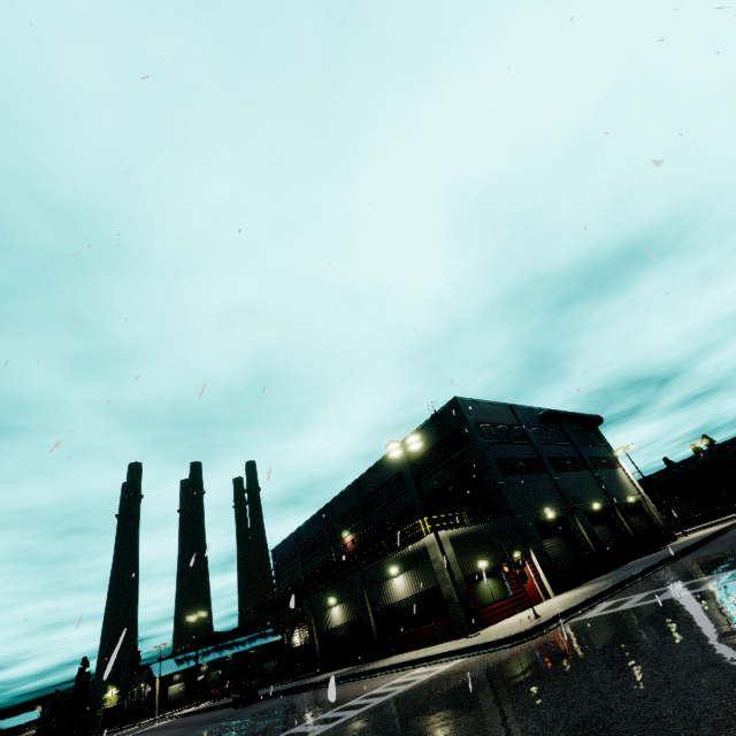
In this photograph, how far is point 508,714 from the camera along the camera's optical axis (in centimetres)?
652

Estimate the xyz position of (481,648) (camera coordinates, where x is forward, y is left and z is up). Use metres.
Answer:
(13.98, -4.30, -10.64)

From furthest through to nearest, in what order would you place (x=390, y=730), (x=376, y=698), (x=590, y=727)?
(x=376, y=698), (x=390, y=730), (x=590, y=727)

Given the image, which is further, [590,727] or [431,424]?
[431,424]

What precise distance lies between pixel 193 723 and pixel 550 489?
107 ft

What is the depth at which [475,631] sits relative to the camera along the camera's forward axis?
18141 mm

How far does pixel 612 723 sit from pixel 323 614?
2841 centimetres

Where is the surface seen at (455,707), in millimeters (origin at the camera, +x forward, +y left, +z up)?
(8062, -1927, -7445)

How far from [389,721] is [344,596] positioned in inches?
775

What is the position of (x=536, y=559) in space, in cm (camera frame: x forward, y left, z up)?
(2384, -1092, -1241)

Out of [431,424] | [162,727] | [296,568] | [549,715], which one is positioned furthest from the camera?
[296,568]

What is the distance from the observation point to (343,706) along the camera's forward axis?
12953mm

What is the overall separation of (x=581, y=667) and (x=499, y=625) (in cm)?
1229

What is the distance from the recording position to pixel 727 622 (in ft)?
24.0

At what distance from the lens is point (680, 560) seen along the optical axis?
2131 centimetres

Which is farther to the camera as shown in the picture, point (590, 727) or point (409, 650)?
point (409, 650)

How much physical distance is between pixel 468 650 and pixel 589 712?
423 inches

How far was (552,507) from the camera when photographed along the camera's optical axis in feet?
94.8

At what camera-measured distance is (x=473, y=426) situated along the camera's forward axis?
29594mm

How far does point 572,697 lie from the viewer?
6281 millimetres

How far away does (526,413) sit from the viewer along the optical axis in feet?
120

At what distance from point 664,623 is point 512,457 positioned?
21962 millimetres

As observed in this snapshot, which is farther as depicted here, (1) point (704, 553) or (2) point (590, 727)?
(1) point (704, 553)
